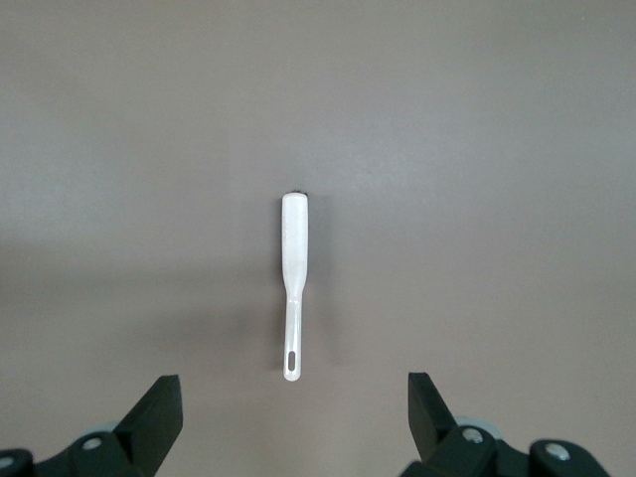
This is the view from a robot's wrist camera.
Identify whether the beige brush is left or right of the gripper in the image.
left
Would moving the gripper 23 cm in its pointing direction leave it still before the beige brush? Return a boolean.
True
